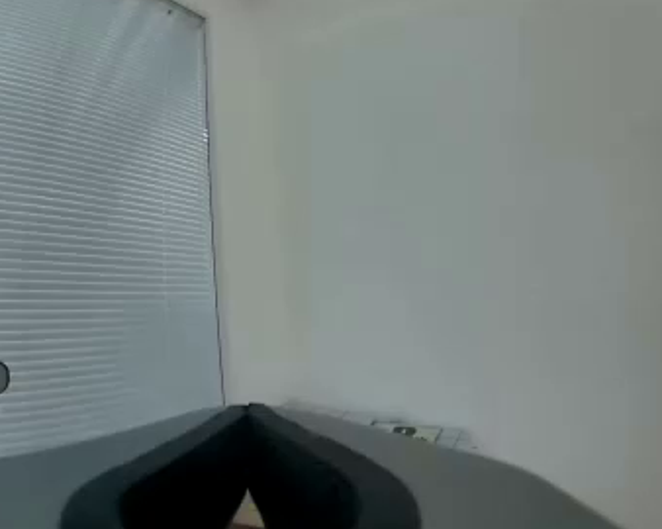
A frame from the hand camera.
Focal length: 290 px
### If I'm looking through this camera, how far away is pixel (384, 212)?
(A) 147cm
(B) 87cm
(B) 87cm

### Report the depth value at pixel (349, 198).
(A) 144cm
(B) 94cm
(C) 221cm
(B) 94cm

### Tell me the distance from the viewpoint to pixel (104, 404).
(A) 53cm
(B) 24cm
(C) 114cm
(A) 53cm

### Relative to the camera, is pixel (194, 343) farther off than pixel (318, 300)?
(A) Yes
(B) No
(B) No

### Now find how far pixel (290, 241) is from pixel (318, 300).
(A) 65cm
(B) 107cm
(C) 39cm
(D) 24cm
(D) 24cm

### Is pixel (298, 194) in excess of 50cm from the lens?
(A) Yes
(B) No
(A) Yes

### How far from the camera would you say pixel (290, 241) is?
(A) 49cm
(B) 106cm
(B) 106cm

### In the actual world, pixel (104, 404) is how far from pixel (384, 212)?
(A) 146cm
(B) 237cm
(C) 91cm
(C) 91cm

